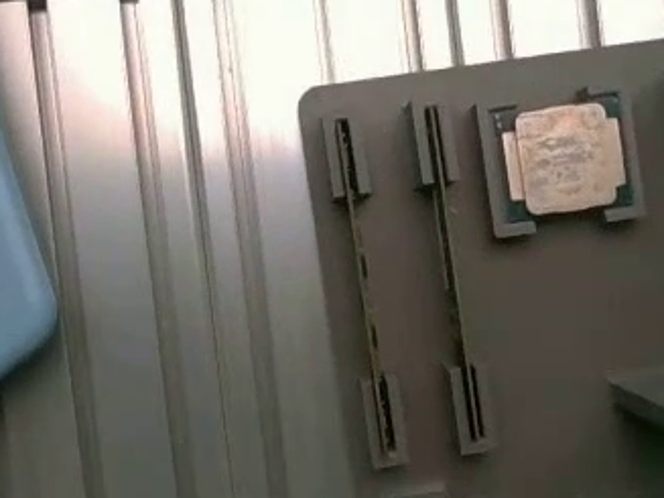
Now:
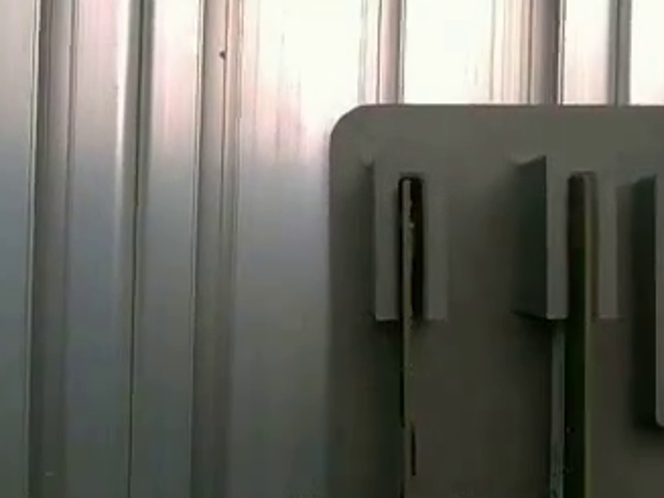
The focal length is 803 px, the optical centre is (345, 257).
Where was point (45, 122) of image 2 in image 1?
[137, 122]
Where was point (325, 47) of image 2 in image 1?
[288, 58]
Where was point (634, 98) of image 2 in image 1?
[467, 61]
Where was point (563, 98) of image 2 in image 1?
[426, 67]
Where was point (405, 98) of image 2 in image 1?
[337, 81]
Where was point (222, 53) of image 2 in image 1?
[230, 69]
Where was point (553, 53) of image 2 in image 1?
[417, 43]
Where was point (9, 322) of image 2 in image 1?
[134, 235]
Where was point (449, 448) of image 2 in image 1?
[388, 269]
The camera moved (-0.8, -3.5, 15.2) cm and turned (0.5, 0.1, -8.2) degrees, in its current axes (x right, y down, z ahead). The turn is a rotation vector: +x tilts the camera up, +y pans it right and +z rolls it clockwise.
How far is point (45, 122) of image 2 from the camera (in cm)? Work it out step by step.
Match in image 1: (137, 122)
Lens distortion: small
Corrected for the turn = (137, 122) rotated by (-0.5, -0.1, 8.2) degrees = (157, 101)
Disparity in x = 157 - 45 = 112 px
Pixels from centre = 157 - 345 = -188 px
Depth = (focal length * move right - pixels from centre * move ahead) / disparity = (803 * (-0.8) - (-188) * 15.2) / 112 = (-642.4 - (-2857.6)) / 112 = 2215.2 / 112 = 19.8 cm
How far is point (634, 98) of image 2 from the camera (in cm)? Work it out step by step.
Match in image 1: (467, 61)
Lens distortion: small
Corrected for the turn = (467, 61) rotated by (-0.5, -0.1, 8.2) degrees = (491, 88)
Disparity in x = 491 - 634 = -143 px
Pixels from centre = 491 - 345 = 146 px
Depth = (focal length * move right - pixels from centre * move ahead) / disparity = (803 * (-0.8) - 146 * 15.2) / (-143) = (-642.4 - 2219.2) / (-143) = -2861.6 / (-143) = 20.0 cm
